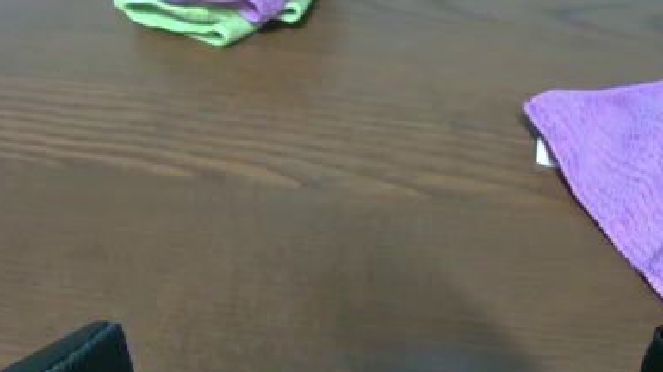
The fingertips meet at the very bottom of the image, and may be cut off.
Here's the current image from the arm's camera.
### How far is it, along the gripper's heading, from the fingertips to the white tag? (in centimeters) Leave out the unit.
26

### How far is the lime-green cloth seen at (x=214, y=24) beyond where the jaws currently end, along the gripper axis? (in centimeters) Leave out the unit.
35

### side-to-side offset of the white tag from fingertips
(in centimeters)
11 right

